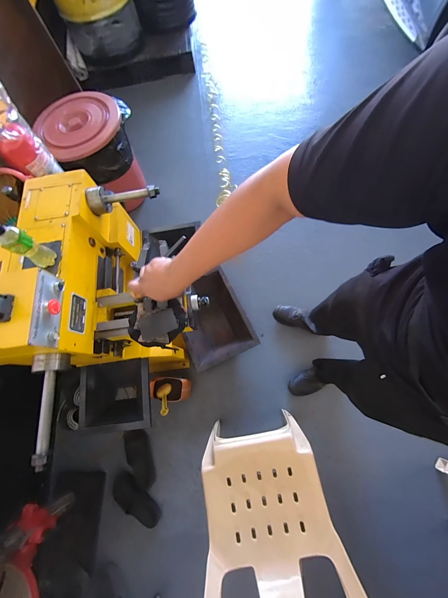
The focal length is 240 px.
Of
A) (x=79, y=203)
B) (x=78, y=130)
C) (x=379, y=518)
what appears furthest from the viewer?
(x=78, y=130)

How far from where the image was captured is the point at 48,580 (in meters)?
1.01

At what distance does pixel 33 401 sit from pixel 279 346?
1.23m

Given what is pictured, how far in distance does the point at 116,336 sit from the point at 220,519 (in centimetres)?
65.0

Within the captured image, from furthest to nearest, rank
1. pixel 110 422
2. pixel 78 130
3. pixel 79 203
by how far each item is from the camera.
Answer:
pixel 78 130, pixel 110 422, pixel 79 203

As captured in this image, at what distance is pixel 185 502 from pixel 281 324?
3.110ft

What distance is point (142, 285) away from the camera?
0.49m

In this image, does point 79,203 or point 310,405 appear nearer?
point 79,203

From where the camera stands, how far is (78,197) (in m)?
0.81

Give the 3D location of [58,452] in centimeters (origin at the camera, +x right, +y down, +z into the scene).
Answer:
(-78.7, 72.8, 113.0)

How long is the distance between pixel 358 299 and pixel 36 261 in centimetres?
85.5

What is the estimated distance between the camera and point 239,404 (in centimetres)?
121.5

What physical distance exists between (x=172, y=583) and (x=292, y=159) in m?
1.52

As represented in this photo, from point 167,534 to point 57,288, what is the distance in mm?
1138

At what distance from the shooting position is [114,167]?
136.5 cm

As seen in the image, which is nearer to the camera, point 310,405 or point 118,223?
point 118,223

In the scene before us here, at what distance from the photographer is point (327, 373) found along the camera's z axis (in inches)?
43.08

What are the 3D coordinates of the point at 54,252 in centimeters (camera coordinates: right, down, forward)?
(-50.7, -14.0, 71.0)

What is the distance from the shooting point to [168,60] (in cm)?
206.2

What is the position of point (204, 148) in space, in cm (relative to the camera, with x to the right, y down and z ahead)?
(-14.5, -112.6, 178.3)

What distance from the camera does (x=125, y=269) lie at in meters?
1.07

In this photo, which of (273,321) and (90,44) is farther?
(90,44)

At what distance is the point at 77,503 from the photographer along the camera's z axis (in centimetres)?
103.4
